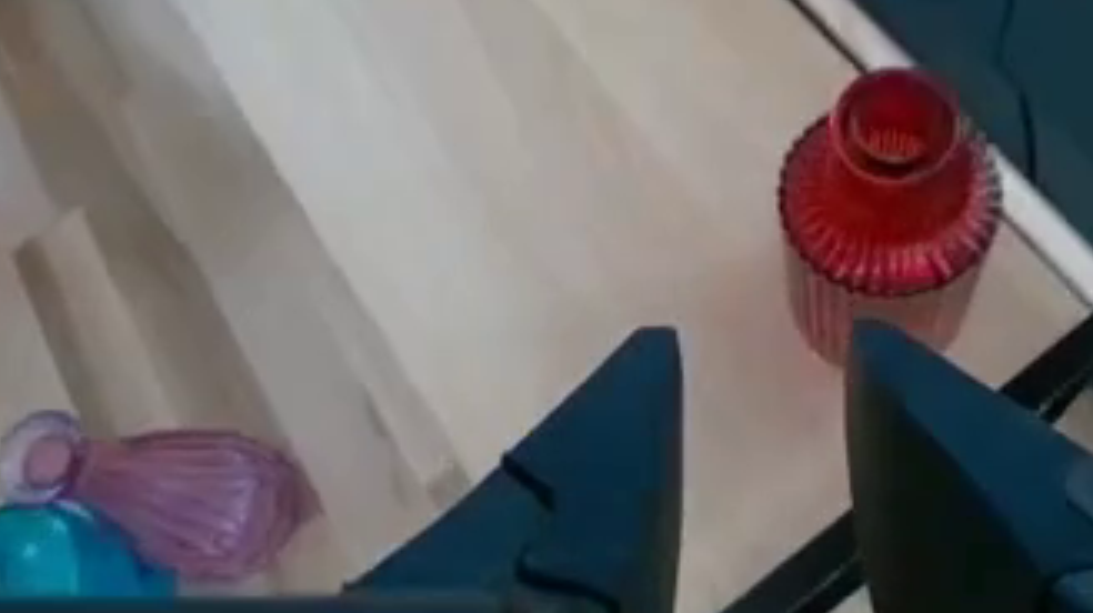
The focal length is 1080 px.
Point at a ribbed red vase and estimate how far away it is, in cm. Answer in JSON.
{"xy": [888, 171], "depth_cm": 25.1}
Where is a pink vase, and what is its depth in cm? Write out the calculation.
Position in the image: (198, 488)
Opposite edges: (147, 556), (160, 431)
Size in pixels = √((160 − 147)² + (556 − 431)²) = 126 px
Actual size ≈ 5.2 cm
Distance from the camera = focal length × actual size / size in pixels = 1080 × 5.2 / 126 = 44.6 cm
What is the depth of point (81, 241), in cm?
58.9
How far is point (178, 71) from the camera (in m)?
0.627
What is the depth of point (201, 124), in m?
0.609
